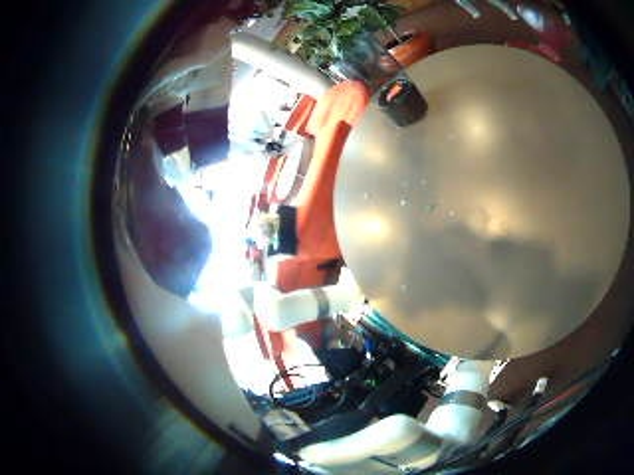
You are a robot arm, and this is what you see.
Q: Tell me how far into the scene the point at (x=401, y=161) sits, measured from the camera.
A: Close to 37.9 cm.
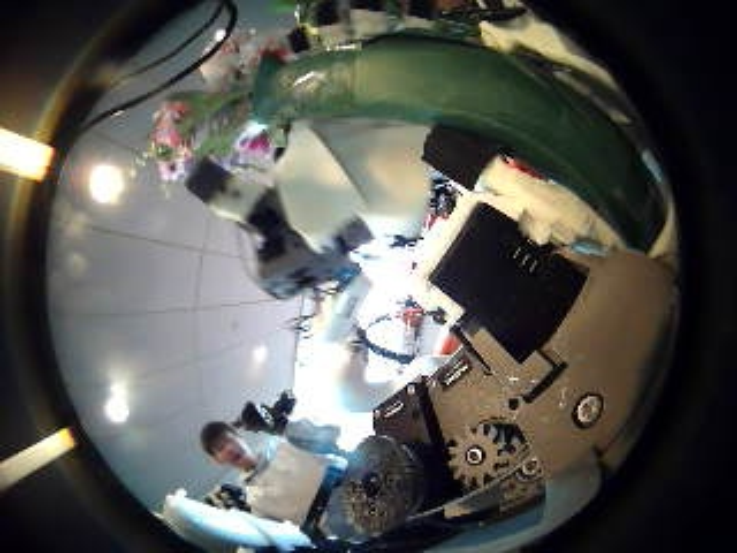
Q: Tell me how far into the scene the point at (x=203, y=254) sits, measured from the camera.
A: Close to 125.7 cm.
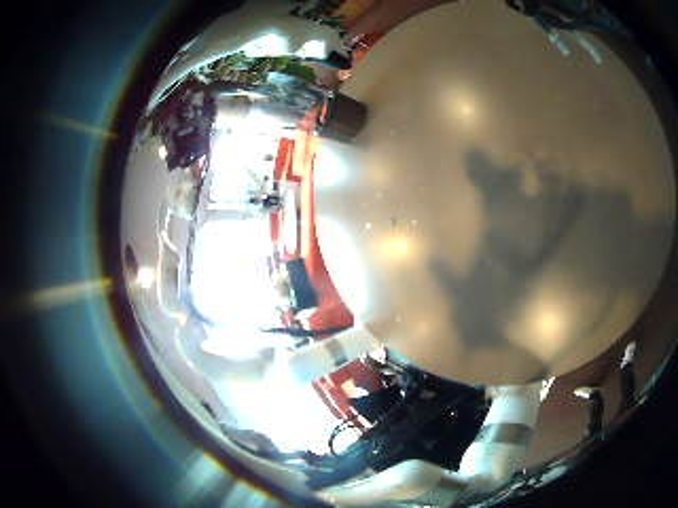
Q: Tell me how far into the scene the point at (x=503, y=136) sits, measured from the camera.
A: Close to 15.9 cm.
